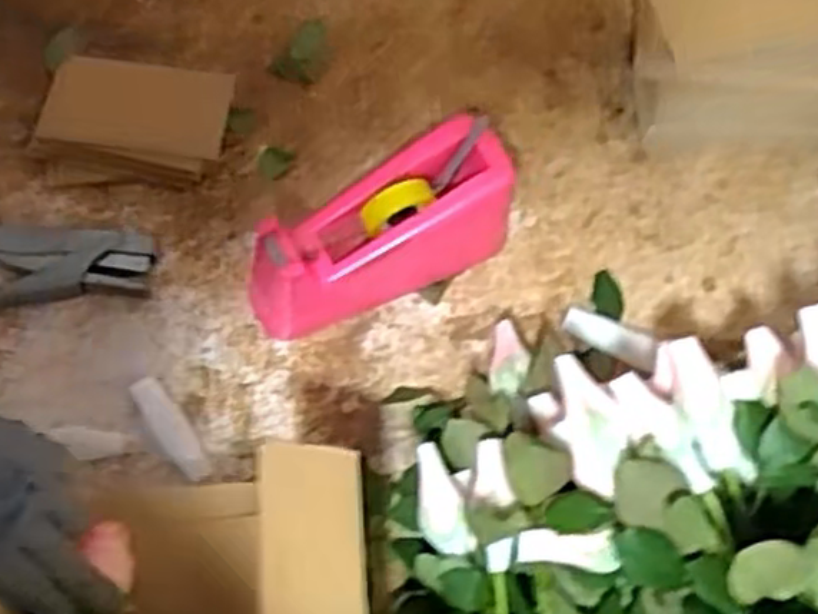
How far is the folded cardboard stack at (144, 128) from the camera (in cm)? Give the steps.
Opposite edges: (45, 98), (224, 135)
Physical size: about 14.7 cm
Size in the image = sqrt((224 - 45)^2 + (135 - 98)^2) = 183 px
Focal length: about 990 px
Distance = focal length * physical size / size in the image = 990 * 14.7 / 183 = 79.5 cm
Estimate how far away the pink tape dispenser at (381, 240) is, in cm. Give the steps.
Opposite edges: (251, 309), (512, 163)
Physical size: about 22.2 cm
Size in the image = sqrt((512 - 251)^2 + (309 - 163)^2) = 299 px
Distance = focal length * physical size / size in the image = 990 * 22.2 / 299 = 73.5 cm
